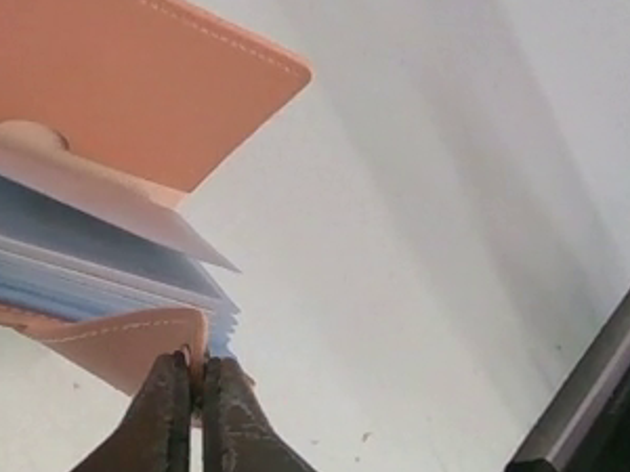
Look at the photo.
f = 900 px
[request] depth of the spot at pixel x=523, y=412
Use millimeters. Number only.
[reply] 387
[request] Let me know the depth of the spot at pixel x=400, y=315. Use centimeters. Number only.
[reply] 34.7
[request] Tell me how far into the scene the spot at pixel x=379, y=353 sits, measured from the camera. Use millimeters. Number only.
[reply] 335
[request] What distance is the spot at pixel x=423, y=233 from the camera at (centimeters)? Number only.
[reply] 36.8
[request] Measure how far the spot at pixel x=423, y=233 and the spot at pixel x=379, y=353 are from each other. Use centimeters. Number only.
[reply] 5.9
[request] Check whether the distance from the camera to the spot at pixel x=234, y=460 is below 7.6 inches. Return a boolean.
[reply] True
